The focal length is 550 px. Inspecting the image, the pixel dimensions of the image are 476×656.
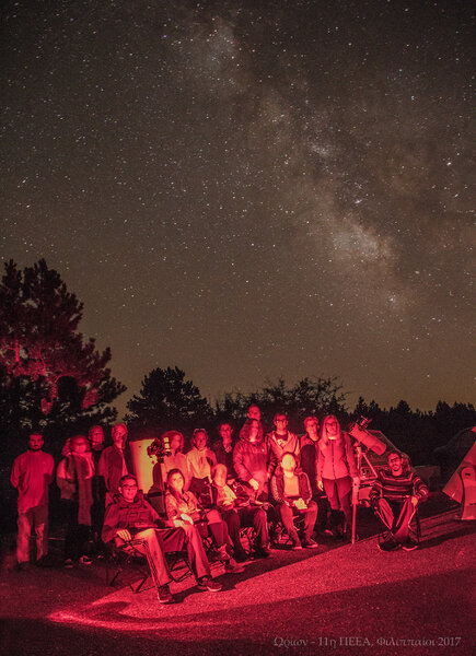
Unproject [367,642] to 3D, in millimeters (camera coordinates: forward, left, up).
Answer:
(3824, -899, -2191)

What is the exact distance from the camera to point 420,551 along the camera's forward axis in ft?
21.6

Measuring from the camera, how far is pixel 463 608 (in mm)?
4371

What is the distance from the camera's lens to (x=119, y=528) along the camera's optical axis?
6.18m

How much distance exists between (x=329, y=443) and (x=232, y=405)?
20003 mm

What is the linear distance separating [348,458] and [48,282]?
18357mm

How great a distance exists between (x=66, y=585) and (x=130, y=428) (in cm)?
1592

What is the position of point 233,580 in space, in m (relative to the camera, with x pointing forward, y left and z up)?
(6.00, 0.05, -2.76)

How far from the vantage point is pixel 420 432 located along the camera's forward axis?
989 inches

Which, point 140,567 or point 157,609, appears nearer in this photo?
point 157,609

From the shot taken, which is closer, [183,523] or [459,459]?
[183,523]

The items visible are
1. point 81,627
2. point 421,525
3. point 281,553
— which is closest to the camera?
point 81,627

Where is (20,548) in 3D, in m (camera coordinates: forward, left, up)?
(7.04, 2.79, -2.83)

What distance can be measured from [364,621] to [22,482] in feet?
16.1

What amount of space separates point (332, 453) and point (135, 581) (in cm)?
331

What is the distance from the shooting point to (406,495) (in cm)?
717

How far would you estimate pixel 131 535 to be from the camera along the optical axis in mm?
6109

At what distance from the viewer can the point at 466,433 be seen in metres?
18.7

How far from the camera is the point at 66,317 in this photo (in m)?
22.7

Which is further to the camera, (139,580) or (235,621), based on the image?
(139,580)

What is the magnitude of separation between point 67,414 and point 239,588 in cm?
1948

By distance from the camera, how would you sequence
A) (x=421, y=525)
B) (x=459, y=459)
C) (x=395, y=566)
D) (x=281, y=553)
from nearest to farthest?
(x=395, y=566) < (x=281, y=553) < (x=421, y=525) < (x=459, y=459)

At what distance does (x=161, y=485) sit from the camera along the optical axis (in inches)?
298
